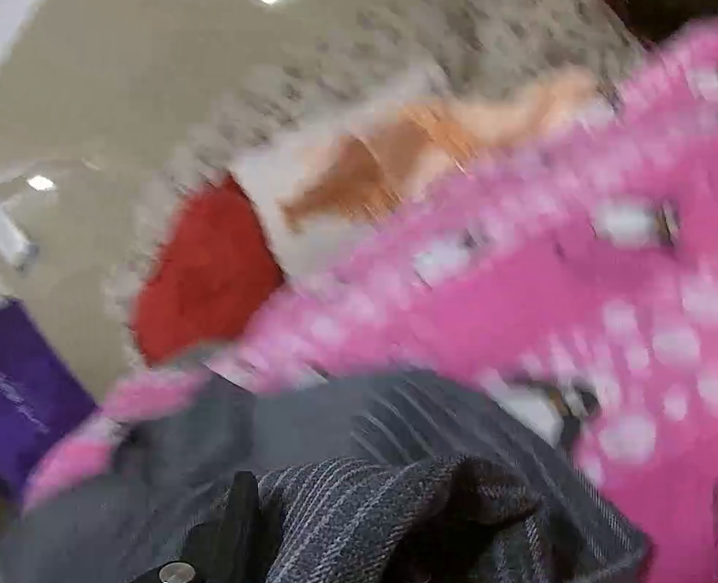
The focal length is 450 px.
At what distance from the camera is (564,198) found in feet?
0.735

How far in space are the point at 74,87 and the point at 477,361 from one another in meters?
1.423

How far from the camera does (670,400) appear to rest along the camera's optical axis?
0.111 metres

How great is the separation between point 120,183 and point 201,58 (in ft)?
1.492

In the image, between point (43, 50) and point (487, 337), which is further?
point (43, 50)

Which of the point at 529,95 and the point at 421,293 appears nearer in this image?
the point at 421,293

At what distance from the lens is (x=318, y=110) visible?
0.778 meters

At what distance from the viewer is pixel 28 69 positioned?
1051 millimetres

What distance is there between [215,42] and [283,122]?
430mm

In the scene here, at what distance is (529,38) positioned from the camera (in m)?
0.656

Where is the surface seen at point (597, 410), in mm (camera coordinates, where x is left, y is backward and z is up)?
(-76, -124, -33)

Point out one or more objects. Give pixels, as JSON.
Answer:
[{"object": "pink blanket", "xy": [683, 330]}]

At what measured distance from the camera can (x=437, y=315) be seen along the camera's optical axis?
21.3 cm

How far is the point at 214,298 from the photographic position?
2.517 ft

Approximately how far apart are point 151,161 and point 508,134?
102.1cm

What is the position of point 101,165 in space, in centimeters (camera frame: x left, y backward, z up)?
(75.0, -117.0, 41.5)

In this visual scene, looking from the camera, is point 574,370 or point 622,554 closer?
point 622,554

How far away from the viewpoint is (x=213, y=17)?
96.0cm
